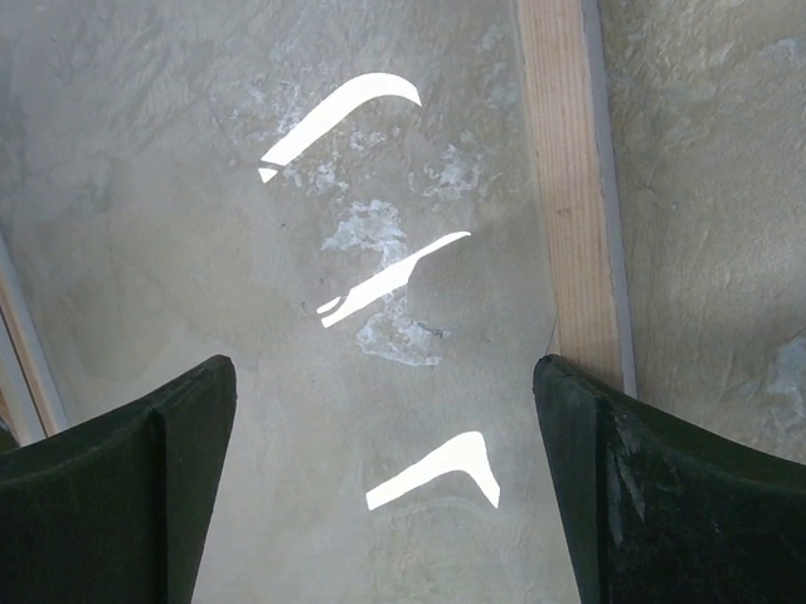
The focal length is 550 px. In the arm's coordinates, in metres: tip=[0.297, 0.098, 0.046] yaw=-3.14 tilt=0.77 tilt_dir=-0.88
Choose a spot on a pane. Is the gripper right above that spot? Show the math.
Pane: pixel (338, 261)
Where the gripper would land: (446, 325)
Error right in the picture ≈ -0.042 m
Error up in the picture ≈ 0.017 m
Picture right, in the arm's axes = (cos(yaw), sin(yaw)) = (cos(-3.14), sin(-3.14)) = (-1.000, -0.002)
Picture up, in the arm's axes = (-sin(yaw), cos(yaw)) = (0.002, -1.000)
Move = error right × picture right + error up × picture up = -0.042 × (-1.000, -0.002) + 0.017 × (0.002, -1.000) = (0.042, -0.017) m
Goal = tip + move = (0.297, 0.098) + (0.042, -0.017) = (0.339, 0.081) m
Distance to move = √(0.042² + (-0.017)²) = 0.045 m
Lined up (within 0.02 m)? 0.045 ≥ 0.02, so no
